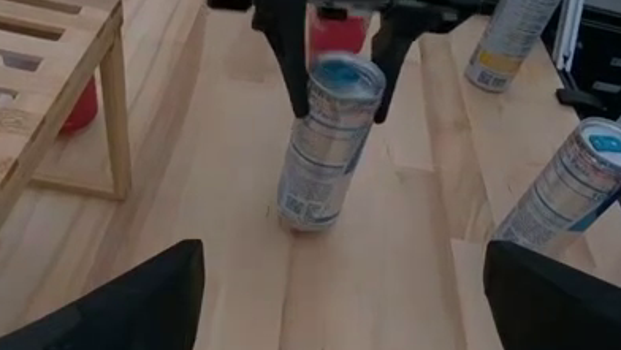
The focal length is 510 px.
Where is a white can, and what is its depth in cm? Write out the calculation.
Pixel: (599, 160)
Edge pixels: (545, 170), (598, 214)
Size in the image = √((598 - 545)² + (214 - 170)²) = 69 px
Actual size ≈ 4.8 cm
Depth = focal length × actual size / size in the image = 510 × 4.8 / 69 = 35.5 cm
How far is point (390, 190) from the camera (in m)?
0.476
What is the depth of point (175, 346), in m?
0.089
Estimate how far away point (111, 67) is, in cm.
31.5
